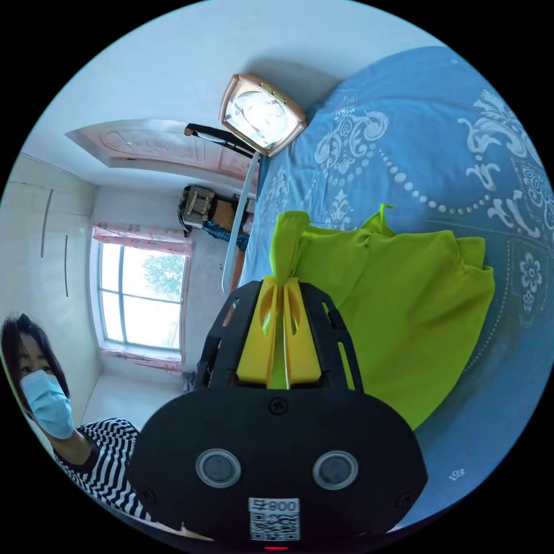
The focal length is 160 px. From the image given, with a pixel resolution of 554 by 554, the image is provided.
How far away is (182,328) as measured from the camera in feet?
9.78

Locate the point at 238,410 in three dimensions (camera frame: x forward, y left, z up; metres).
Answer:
(0.042, 0.014, -0.042)

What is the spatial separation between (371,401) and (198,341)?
3.81m

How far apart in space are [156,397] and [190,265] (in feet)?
10.81

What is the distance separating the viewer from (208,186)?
72.73 inches

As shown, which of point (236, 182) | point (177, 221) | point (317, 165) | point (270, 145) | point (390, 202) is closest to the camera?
point (390, 202)

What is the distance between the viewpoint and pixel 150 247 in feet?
7.78

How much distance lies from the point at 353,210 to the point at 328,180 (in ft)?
0.51

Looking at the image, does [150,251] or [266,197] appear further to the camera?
[150,251]

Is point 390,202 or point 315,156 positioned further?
point 315,156

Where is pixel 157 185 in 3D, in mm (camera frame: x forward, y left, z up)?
(1799, 1883, 1470)

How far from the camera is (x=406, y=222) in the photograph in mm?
197

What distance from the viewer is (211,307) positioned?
3108 mm

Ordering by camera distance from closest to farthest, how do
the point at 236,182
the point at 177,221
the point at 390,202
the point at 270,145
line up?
the point at 390,202 < the point at 270,145 < the point at 236,182 < the point at 177,221

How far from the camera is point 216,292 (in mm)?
3074

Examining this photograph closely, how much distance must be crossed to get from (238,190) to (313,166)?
178.8 centimetres

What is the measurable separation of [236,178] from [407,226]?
6.857ft

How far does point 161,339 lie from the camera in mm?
3054

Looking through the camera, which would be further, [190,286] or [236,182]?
[190,286]

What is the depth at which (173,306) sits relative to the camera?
3.03 metres

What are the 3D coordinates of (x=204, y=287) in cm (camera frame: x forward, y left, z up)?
(296.7, 147.3, -10.8)

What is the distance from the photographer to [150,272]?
2696 millimetres

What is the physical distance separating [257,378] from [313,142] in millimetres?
670
